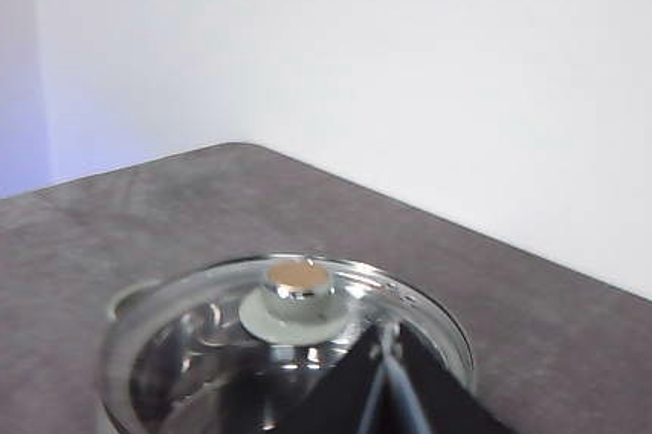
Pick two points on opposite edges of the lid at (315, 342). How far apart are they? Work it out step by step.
Actual size: about 24.2 cm
Edge pixels: (98, 398), (444, 310)
Apparent size = sqrt((444 - 98)^2 + (398 - 310)^2) = 357 px
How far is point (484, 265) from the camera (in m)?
0.864
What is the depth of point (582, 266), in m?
0.876
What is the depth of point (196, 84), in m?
1.191
